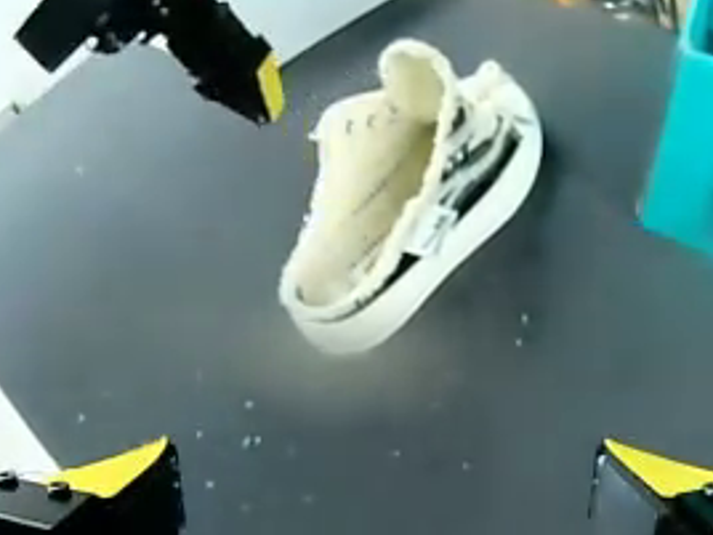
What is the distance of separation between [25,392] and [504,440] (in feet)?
1.21

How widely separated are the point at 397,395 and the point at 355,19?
0.48 metres

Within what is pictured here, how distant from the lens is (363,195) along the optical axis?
38.6 centimetres

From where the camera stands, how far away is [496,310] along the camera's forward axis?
1.190 feet

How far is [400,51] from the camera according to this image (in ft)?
1.10

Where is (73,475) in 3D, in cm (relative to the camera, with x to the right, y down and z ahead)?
(-5.1, 3.7, 8.6)

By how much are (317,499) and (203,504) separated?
0.07 m

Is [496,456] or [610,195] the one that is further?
[610,195]

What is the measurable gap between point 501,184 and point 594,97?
0.584 ft

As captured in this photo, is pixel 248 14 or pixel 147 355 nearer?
pixel 147 355

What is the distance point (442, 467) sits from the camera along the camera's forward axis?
1.012 ft

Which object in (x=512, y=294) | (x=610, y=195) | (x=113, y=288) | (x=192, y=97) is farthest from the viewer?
(x=192, y=97)

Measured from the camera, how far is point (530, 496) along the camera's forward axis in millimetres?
287

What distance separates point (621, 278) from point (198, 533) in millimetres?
324

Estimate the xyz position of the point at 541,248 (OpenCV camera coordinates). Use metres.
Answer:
(0.131, -0.013, 0.385)

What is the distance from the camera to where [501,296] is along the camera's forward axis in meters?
0.37

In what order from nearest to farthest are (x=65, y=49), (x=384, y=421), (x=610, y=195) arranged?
(x=65, y=49) < (x=384, y=421) < (x=610, y=195)

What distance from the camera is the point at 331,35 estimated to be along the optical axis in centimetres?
62.3

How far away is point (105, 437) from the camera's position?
0.36 m

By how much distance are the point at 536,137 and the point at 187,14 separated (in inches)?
10.52

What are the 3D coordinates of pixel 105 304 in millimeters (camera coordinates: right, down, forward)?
(-209, 31, 434)

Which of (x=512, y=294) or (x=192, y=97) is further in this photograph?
(x=192, y=97)

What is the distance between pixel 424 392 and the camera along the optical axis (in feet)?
1.11
